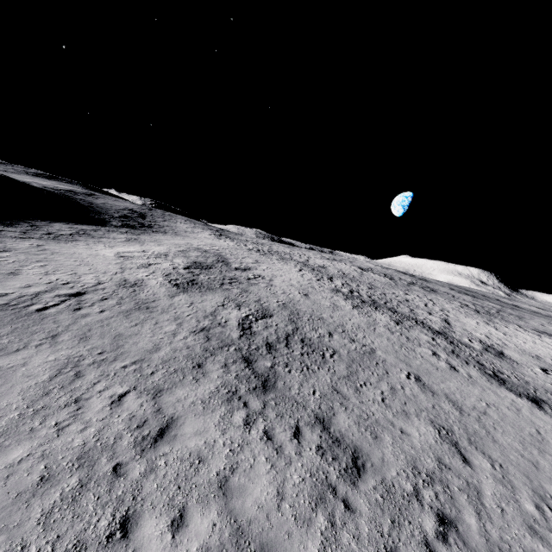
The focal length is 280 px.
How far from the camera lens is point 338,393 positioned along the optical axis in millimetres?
11531

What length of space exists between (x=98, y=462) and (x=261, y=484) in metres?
4.08

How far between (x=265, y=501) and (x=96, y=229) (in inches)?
1624

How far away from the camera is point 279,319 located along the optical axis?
59.0 feet

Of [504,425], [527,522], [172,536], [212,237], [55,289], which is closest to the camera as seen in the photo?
[172,536]

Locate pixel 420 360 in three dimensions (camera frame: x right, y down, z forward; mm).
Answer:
(8588, 4999, 16406)

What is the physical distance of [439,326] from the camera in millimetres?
24375

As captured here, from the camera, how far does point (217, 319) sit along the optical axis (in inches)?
628

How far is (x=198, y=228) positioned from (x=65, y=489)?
69284mm

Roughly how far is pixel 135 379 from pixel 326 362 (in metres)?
8.53

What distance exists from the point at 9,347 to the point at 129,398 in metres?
5.12

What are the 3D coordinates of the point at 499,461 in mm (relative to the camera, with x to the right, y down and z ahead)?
(7786, 6466, 9602)

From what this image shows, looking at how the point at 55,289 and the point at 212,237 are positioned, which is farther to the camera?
the point at 212,237

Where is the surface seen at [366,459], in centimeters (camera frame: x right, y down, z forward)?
(283, 570, 859)

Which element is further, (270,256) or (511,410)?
(270,256)

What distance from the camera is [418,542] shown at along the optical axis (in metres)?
6.56

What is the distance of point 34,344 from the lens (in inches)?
406

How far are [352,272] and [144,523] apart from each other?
149 ft

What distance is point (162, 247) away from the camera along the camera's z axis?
35812mm

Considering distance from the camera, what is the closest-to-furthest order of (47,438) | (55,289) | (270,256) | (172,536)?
(172,536) → (47,438) → (55,289) → (270,256)

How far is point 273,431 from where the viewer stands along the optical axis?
887cm

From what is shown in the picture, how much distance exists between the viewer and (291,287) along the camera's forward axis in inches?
1058
